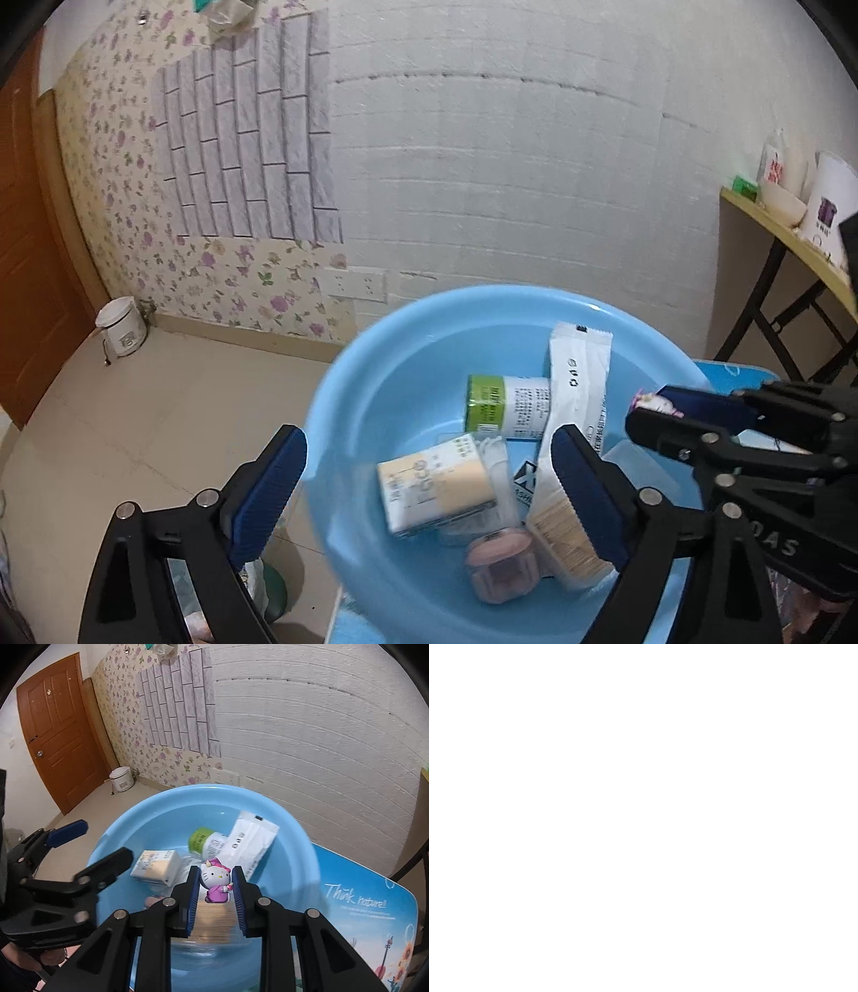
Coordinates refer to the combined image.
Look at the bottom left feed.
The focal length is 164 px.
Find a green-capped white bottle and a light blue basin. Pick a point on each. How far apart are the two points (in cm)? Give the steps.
Green-capped white bottle: at (205, 843), depth ≈ 22.3 cm
Light blue basin: at (128, 831), depth ≈ 21.1 cm
Difference in the image plane ≈ 11.1 cm
Depth difference = 22.3 - 21.1 = 1.2 cm
Total distance = √(difference in the image plane² + depth difference²) = √(11.1² + 1.2²) = 11.2 cm
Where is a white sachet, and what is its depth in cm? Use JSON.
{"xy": [252, 842], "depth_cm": 19.1}
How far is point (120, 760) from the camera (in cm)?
164.8
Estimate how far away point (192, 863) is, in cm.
23.2
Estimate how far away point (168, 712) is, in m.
0.764
